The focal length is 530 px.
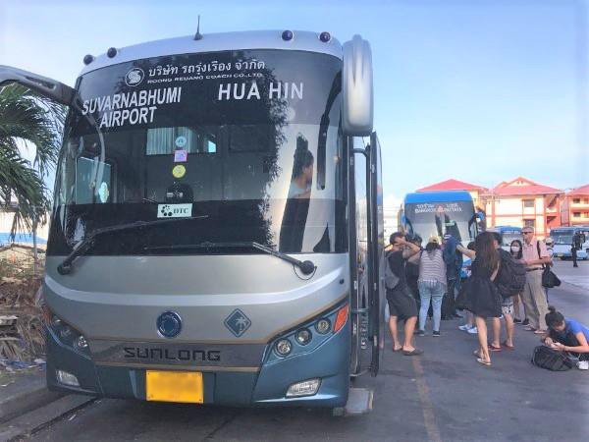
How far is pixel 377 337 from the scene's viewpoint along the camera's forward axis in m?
4.38

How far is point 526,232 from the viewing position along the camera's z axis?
367 inches

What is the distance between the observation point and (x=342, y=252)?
12.1 ft

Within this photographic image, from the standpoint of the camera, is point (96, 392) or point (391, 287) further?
point (391, 287)

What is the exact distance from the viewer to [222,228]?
11.9 ft

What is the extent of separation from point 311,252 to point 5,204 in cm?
476

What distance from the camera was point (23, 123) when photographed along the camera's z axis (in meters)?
6.75

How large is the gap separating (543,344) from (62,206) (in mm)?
6167

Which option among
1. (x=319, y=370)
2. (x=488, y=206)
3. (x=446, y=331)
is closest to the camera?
(x=319, y=370)

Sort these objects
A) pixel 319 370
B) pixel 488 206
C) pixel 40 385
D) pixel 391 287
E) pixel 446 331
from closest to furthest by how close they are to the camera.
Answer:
1. pixel 319 370
2. pixel 40 385
3. pixel 391 287
4. pixel 446 331
5. pixel 488 206

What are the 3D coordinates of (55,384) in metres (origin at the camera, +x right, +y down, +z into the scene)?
(-1.78, 1.22, 3.93)

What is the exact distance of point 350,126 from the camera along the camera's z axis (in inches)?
138

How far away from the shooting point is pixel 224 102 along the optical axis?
3.85 m

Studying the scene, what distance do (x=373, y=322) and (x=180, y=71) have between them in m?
2.52

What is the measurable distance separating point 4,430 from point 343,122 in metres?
3.66

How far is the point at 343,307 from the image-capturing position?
12.0 ft

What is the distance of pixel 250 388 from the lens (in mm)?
3529

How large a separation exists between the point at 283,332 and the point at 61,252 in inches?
69.8

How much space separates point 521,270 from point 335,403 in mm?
4873

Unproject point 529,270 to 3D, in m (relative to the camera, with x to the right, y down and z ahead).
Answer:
(4.00, 0.84, 8.96)

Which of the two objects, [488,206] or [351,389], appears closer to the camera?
[351,389]

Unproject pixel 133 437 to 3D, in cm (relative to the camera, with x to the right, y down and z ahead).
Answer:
(-127, 171, 418)

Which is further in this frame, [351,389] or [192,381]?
[351,389]
